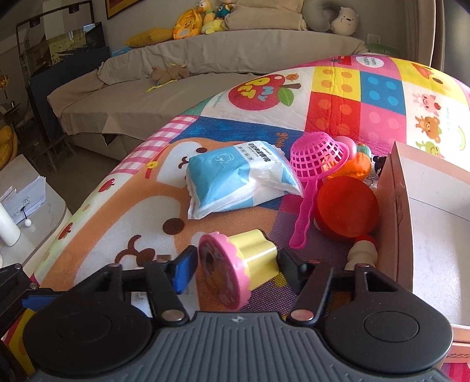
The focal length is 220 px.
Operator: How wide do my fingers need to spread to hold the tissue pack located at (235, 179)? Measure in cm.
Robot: About 6.8 cm, judging by the image.
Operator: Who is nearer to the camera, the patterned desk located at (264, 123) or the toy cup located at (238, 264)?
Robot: That would be the toy cup.
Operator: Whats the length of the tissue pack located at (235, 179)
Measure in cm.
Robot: Roughly 10.4 cm.
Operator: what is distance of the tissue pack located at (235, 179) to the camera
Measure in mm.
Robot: Roughly 197 mm from the viewpoint.
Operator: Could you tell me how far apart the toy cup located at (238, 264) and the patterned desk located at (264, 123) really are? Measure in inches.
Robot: Somewhere around 12.3 in.
